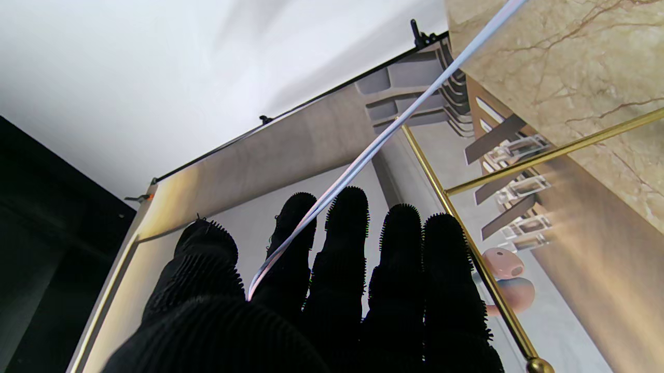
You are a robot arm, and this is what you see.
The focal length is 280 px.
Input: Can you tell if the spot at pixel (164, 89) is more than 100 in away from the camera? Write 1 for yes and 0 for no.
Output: 0
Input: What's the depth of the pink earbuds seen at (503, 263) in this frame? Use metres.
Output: 0.429 m
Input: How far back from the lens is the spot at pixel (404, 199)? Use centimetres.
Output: 59.9 cm
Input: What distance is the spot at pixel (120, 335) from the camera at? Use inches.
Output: 26.3 in
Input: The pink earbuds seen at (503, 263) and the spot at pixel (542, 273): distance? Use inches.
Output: 1.9 in
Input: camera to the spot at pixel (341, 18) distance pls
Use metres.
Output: 1.379 m
